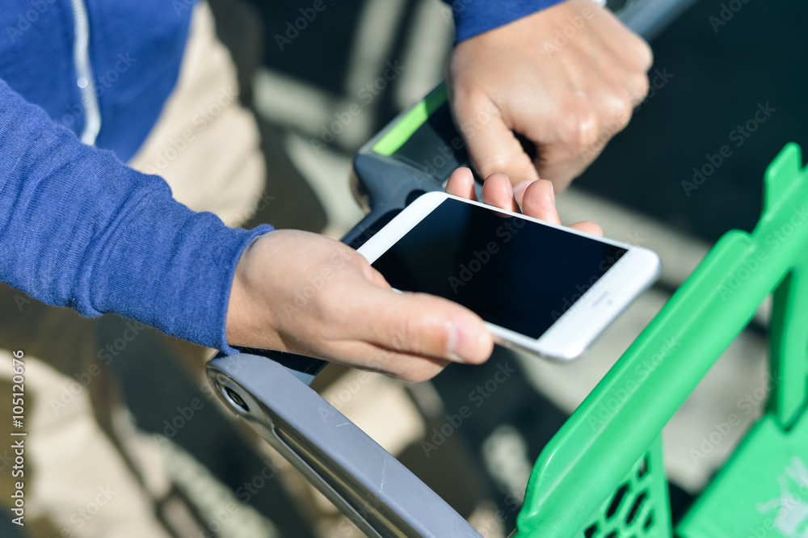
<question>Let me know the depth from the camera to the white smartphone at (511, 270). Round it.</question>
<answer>About 40 cm.</answer>
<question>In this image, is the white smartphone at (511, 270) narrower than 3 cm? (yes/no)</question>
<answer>No.</answer>
